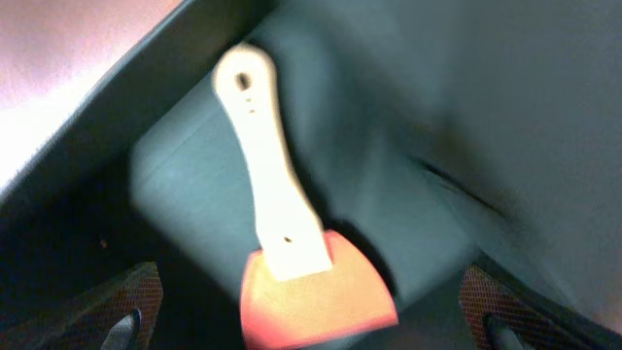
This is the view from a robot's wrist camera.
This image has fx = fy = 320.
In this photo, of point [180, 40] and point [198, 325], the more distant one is point [198, 325].
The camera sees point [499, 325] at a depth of 7.7 cm.
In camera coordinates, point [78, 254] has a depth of 17.9 cm.
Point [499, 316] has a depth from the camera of 7.7 cm.
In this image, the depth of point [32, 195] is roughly 12.6 cm.
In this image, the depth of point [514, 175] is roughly 12.9 cm.
